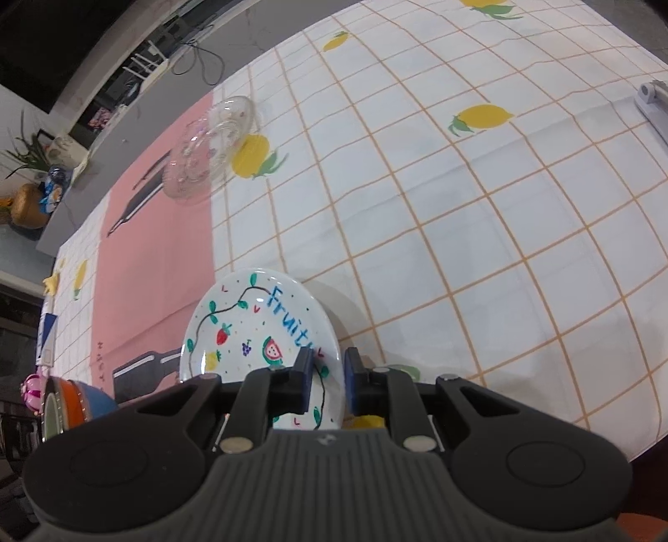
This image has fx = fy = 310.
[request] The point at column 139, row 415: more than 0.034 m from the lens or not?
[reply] Yes
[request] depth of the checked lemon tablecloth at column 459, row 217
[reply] 0.174 m
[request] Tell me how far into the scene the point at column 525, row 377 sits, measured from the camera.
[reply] 0.132 m
